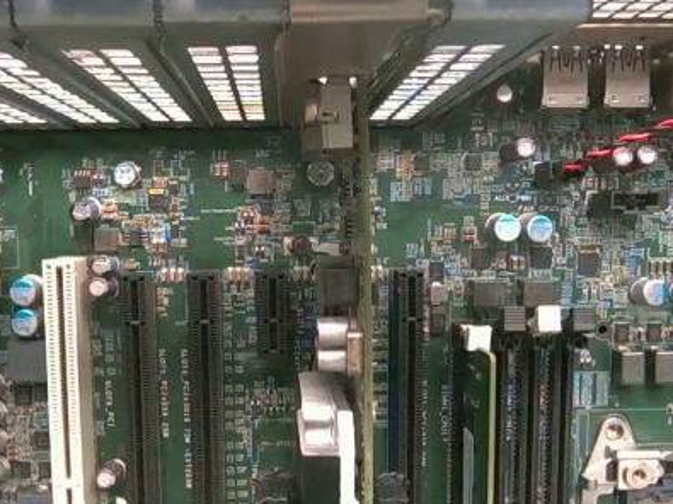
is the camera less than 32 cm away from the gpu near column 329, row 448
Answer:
yes
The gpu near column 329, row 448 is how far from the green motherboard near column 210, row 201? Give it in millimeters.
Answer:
97 mm
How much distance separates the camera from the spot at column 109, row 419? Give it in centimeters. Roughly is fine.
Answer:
20 cm
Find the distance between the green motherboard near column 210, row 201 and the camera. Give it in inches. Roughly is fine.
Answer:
8 in
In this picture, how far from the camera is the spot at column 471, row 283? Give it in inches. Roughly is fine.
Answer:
8 in
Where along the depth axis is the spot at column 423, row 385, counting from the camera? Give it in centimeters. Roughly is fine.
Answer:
21 cm
